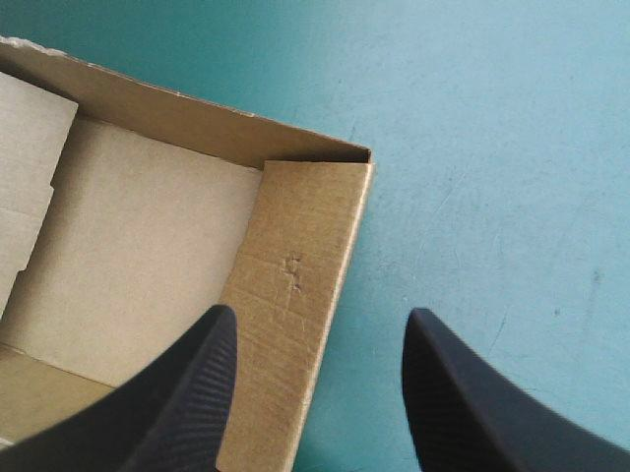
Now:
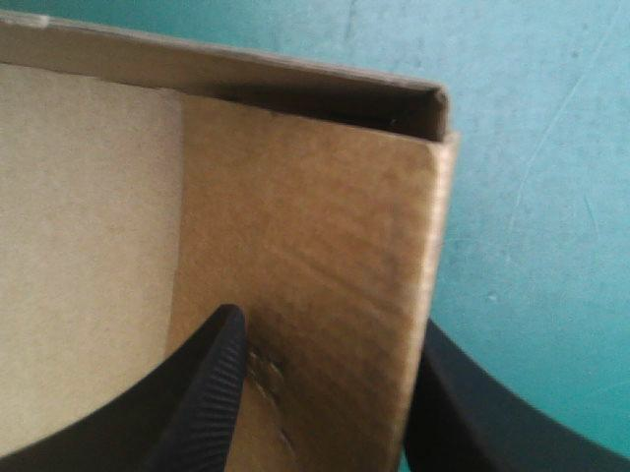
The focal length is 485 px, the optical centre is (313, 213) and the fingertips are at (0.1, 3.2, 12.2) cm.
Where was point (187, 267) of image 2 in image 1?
[249, 239]
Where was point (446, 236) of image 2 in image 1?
[383, 261]
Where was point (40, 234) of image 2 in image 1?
[167, 233]
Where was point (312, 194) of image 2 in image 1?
[325, 187]
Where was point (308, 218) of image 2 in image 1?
[321, 196]
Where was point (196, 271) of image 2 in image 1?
[255, 239]
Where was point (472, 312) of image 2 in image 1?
[394, 305]
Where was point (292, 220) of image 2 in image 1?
[313, 199]
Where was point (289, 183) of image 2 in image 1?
[316, 185]
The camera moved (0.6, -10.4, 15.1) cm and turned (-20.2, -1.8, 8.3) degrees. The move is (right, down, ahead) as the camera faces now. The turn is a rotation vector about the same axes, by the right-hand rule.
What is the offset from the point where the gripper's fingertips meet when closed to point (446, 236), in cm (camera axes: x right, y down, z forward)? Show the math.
Same point in image 1: (383, 261)
Lens distortion: small
Without the rotation = (383, 261) rotated by (20.2, 1.8, -8.3) degrees = (395, 75)
Shift in y = 75 − 236 = -161 px
Pixels from centre = 75 − 213 = -138 px
Depth = (focal length × move down − pixels from centre × move ahead) / shift = (485 × (-10.4) − (-138) × 15.1) / (-161) = (-5044 − (-2083.8)) / (-161) = -2960.2 / (-161) = 18.4 cm
Right of the camera = (x − centre x) × depth / focal length = (446 − 313) × 18.4 / 485 = 5.0 cm
Down from the camera = (y − centre y) × depth / focal length = (236 − 213) × 18.4 / 485 = 0.9 cm
Offset = (right, down, depth) − fingertips = (5.0, 0.9, 18.4) − (0.1, 3.2, 12.2) = (4.9, -2.3, 6.2) cm
Would the fingertips close on that exact spot? no
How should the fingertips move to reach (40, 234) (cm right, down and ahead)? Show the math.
Same point in image 1: (167, 233)
Lens distortion: small
Without the rotation = (167, 233) rotated by (20.2, 1.8, -8.3) degrees = (170, 79)
Shift in y = 79 − 234 = -155 px
Pixels from centre = 79 − 213 = -134 px
Depth = (focal length × move down − pixels from centre × move ahead) / shift = (485 × (-10.4) − (-134) × 15.1) / (-155) = (-5044 − (-2023.4)) / (-155) = -3020.6 / (-155) = 19.5 cm
Right of the camera ≈ -10.8 cm
Down from the camera ≈ 0.9 cm
Offset = (right, down, depth) − fingertips = (-10.8, 0.9, 19.5) − (0.1, 3.2, 12.2) = (-10.9, -2.3, 7.3) cm
Would the fingertips close on that exact spot? no
